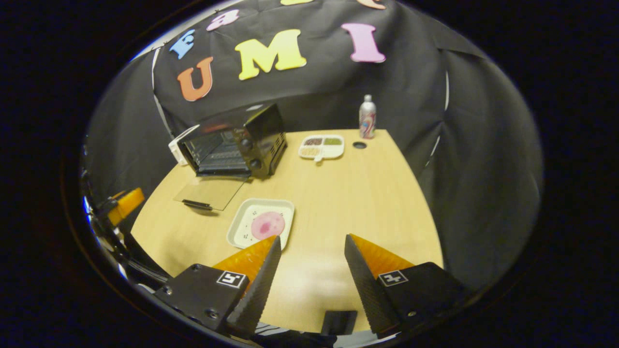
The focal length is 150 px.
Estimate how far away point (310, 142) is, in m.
0.585
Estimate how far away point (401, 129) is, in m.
0.708
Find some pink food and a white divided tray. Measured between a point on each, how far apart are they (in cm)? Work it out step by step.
Pink food: at (267, 225), depth ≈ 33.2 cm
White divided tray: at (316, 149), depth ≈ 54.0 cm
Gap across the image ≈ 27.0 cm
Depth gap = 54.0 - 33.2 = 20.8 cm
Straight-line distance = √(gap across the image² + depth gap²) = √(27.0² + 20.8²) = 34.1 cm
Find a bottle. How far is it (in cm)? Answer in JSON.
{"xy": [368, 108], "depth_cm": 49.3}
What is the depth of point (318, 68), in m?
0.546
